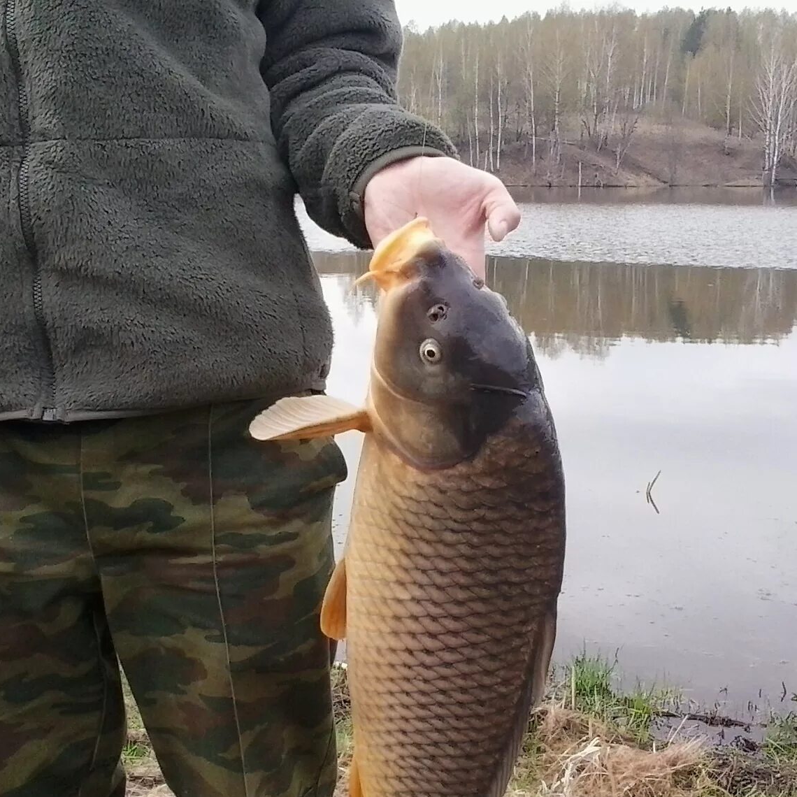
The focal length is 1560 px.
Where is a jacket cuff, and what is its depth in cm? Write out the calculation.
Pixel: (377, 156)
Edge pixels: (338, 211), (415, 116)
Size in pixels = sqrt((415 - 338)**2 + (211 - 116)**2) = 122 px
Real size ~ 11.5 cm
Distance from the camera = focal length * real size / size in pixels = 1560 * 11.5 / 122 = 147.0 cm
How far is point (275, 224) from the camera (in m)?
1.57
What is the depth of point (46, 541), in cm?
152.1
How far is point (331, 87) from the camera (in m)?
1.59
